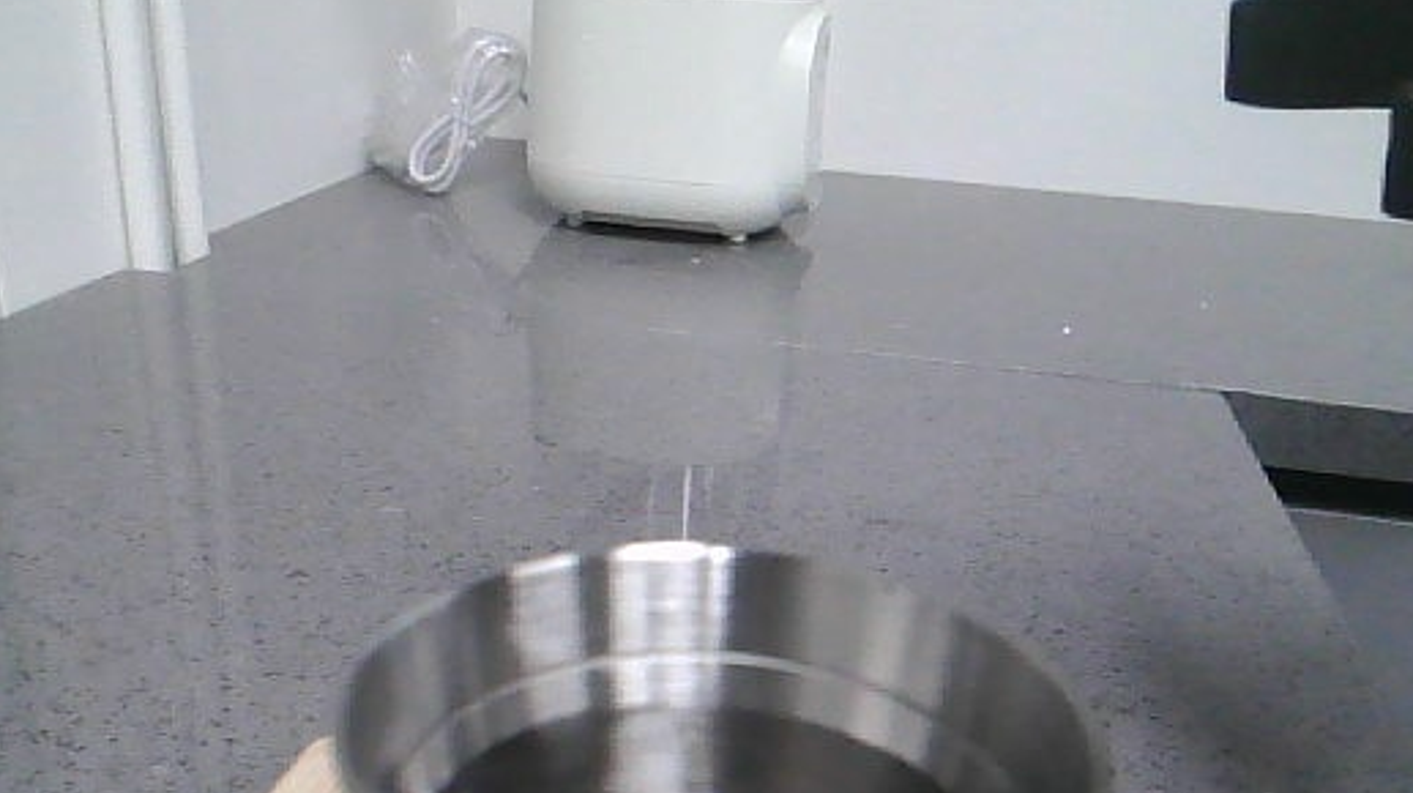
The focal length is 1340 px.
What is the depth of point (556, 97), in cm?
94.5
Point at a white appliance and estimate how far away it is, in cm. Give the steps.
Pixel: (676, 94)
Edge pixels: (531, 112), (821, 112)
Apparent size = 821 - 531 = 290 px
True size ≈ 20.5 cm
Depth = focal length · true size / apparent size = 1340 · 20.5 / 290 = 94.7 cm
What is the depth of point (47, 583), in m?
0.443
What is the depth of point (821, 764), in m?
0.113
